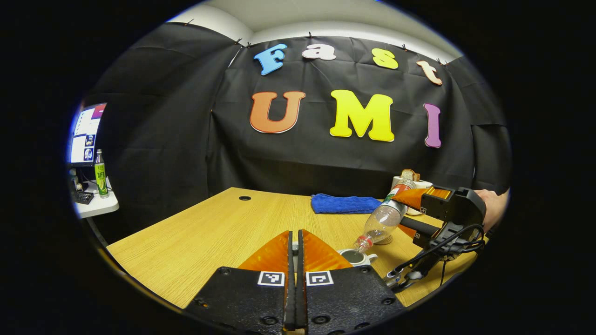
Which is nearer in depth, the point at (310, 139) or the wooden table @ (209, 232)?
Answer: the wooden table @ (209, 232)
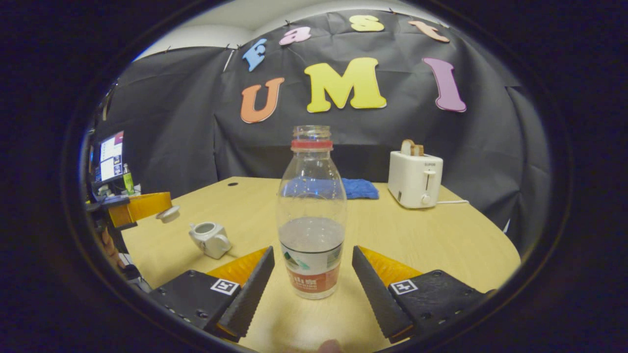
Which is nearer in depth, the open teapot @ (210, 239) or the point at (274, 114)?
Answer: the open teapot @ (210, 239)
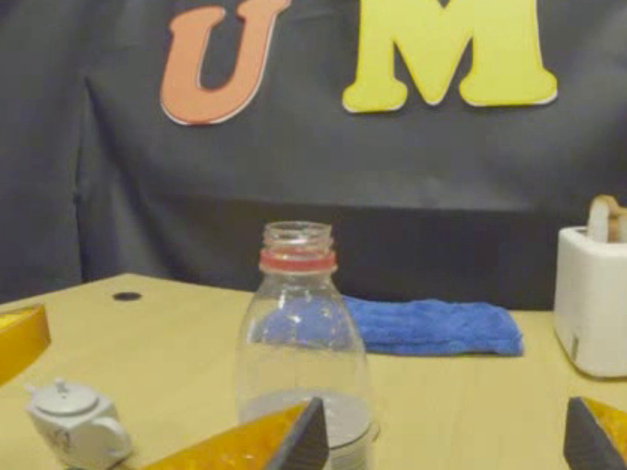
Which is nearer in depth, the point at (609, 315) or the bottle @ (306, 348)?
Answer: the bottle @ (306, 348)
